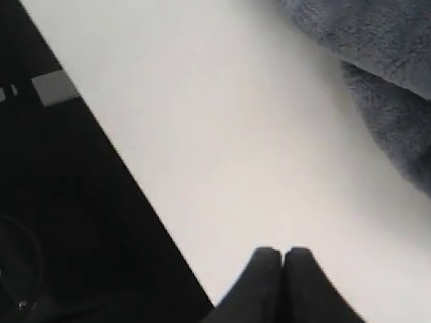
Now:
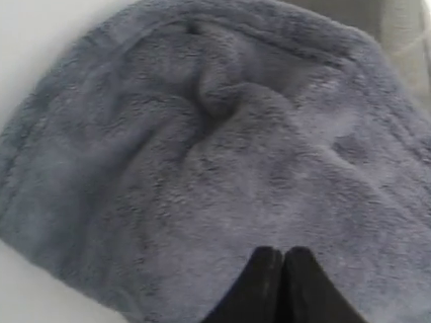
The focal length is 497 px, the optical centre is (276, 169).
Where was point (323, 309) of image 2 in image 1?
on the gripper
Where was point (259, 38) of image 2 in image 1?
out of view
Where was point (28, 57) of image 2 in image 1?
out of view
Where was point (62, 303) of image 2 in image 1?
[279, 89]
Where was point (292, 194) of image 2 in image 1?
out of view
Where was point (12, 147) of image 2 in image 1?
out of view
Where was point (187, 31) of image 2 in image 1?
out of view
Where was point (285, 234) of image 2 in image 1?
out of view
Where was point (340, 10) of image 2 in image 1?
out of view
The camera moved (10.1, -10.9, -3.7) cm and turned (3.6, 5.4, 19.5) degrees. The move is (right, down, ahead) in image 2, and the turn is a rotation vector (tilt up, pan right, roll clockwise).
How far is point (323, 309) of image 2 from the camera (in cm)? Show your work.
In image 1: it moves with the camera, so can't triangulate
Estimated depth ~ 8.6 cm
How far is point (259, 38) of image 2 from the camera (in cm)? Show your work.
In image 1: out of view, so can't triangulate
Estimated depth ~ 27.6 cm
